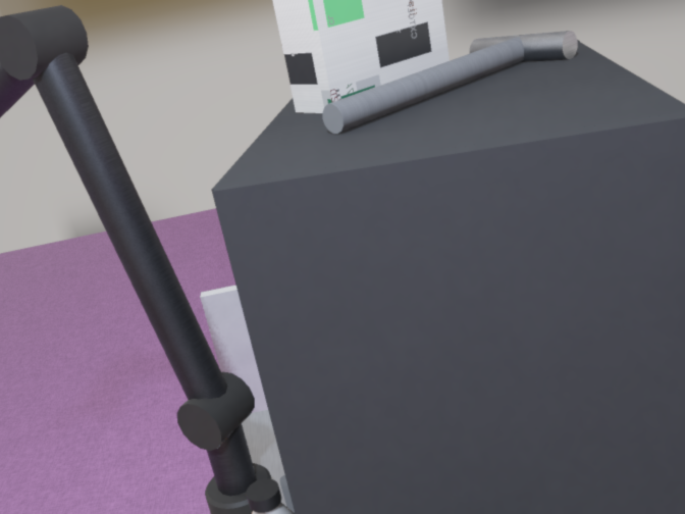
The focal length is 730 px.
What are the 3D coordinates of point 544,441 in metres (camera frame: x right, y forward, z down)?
(0.151, 0.551, 0.138)

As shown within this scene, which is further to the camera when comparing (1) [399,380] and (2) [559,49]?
(2) [559,49]

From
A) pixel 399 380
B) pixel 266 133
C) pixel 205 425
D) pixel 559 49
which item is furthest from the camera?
pixel 205 425

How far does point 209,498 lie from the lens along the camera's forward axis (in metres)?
0.903

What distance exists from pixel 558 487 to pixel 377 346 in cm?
18.2

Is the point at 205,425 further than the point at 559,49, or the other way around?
the point at 205,425

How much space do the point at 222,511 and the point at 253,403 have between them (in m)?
0.137

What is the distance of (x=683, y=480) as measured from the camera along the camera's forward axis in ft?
1.812

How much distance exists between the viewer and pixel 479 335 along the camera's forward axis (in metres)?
0.523

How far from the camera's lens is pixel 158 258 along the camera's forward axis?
81.5 cm

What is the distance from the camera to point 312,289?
522mm

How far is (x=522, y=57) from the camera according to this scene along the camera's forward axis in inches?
29.06

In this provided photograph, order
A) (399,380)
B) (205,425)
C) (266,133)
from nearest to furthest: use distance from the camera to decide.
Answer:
(399,380) → (266,133) → (205,425)

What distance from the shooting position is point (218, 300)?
123.3 cm

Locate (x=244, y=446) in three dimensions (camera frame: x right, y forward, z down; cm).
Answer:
(-12.1, 89.1, 23.3)

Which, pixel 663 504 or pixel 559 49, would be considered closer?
pixel 663 504

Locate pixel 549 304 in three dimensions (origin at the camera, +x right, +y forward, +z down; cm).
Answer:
(14.3, 50.8, 3.3)

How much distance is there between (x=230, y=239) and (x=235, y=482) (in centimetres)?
48.0

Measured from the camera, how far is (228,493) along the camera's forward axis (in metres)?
0.897

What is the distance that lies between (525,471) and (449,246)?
0.196 metres

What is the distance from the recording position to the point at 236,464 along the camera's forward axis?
0.885m

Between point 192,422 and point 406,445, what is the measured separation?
0.372 metres

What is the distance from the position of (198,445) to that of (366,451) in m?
0.360
